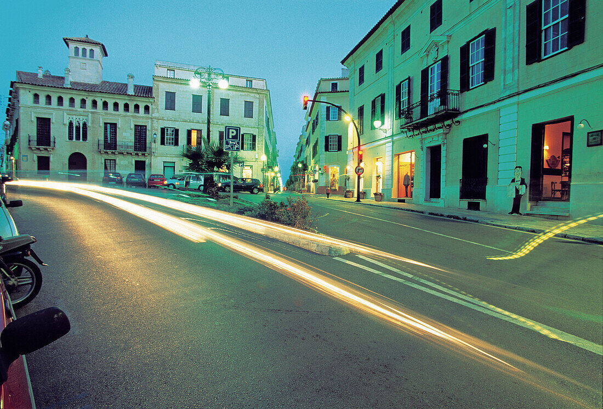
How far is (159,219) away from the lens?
33.2 feet

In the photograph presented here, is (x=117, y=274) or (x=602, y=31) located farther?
(x=602, y=31)

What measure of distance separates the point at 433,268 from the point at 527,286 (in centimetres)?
133

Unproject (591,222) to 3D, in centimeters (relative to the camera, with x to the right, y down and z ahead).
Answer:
(939, 59, 1088)

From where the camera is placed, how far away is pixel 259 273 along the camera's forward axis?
517 centimetres

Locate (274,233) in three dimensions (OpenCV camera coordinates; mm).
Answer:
(-656, 703, 8133)

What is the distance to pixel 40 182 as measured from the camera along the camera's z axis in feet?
81.1

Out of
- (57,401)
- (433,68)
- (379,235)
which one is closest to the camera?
(57,401)

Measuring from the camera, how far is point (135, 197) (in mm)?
16328

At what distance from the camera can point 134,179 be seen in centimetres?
3284

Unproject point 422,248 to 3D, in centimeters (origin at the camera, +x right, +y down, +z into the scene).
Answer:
(264, 97, 732)

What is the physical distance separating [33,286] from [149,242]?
3161mm

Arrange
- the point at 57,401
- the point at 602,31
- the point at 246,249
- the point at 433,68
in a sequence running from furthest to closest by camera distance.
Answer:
the point at 433,68 > the point at 602,31 > the point at 246,249 > the point at 57,401

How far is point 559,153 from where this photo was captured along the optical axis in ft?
49.3

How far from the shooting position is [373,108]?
27.5 m

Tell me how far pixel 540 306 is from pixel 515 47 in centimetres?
1430

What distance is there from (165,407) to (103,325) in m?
1.61

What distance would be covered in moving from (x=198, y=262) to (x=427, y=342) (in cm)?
397

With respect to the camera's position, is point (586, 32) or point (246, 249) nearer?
point (246, 249)

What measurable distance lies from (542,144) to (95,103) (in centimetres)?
4491

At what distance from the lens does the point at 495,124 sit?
15539 millimetres

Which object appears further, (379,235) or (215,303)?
(379,235)

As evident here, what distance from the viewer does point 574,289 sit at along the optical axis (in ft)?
15.2
